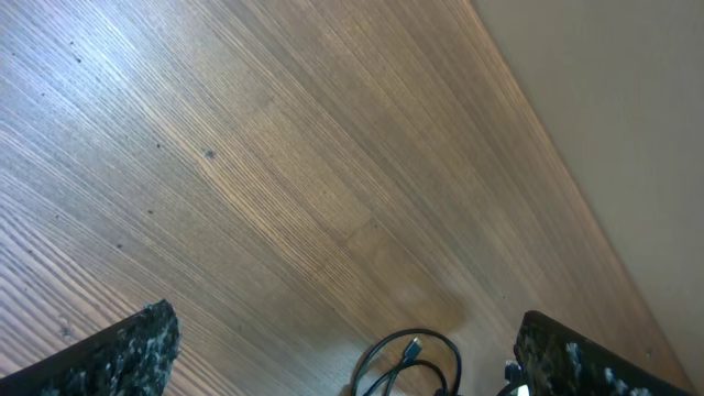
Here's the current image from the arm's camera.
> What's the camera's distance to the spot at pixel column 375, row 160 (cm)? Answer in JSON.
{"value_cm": 40.4}
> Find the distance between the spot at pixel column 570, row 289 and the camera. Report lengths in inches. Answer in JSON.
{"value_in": 21.9}
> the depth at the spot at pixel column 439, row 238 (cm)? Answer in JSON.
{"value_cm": 44.6}
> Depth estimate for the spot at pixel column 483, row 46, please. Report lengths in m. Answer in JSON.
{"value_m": 0.462}
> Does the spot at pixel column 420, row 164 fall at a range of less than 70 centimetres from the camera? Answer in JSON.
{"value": true}
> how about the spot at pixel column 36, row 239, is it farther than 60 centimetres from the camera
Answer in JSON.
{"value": false}
